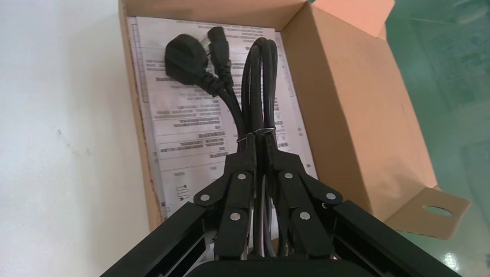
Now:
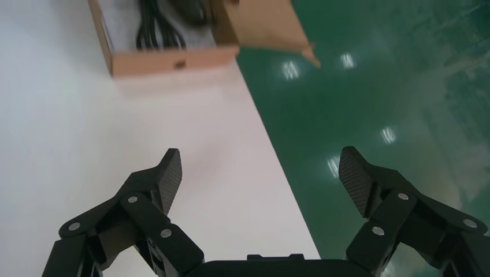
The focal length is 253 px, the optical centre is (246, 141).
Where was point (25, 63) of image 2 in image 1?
out of view
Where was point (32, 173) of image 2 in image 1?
out of view
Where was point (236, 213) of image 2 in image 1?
out of view
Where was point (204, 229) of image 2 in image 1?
out of view
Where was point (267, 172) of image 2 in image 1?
out of view
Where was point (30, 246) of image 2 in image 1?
out of view
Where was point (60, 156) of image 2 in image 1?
out of view
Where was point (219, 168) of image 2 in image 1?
out of view
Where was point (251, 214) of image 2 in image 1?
out of view
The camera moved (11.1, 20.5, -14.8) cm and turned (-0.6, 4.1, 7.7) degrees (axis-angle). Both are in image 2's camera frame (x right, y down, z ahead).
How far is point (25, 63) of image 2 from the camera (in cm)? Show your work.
Same point in image 1: out of view, so can't triangulate
Depth by eye: about 28.2 cm
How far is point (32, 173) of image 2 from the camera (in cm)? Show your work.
Same point in image 1: out of view, so can't triangulate
Depth by eye: about 25.5 cm
